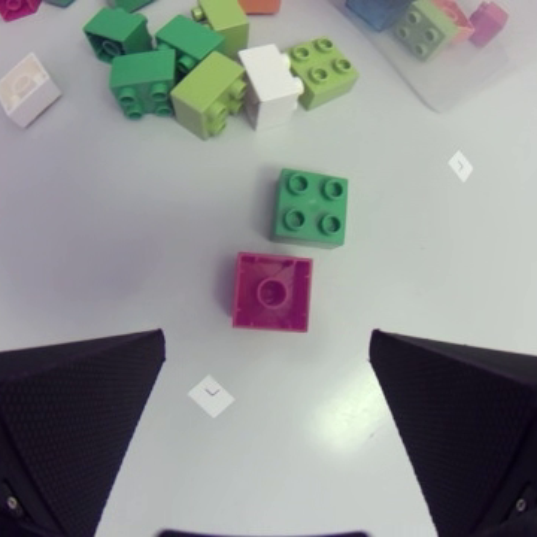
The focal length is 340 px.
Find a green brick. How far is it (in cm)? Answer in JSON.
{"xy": [311, 205], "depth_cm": 14.9}
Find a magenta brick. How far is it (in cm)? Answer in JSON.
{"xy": [272, 291], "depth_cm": 14.6}
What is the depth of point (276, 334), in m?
0.160
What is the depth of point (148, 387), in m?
0.092
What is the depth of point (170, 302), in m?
0.156
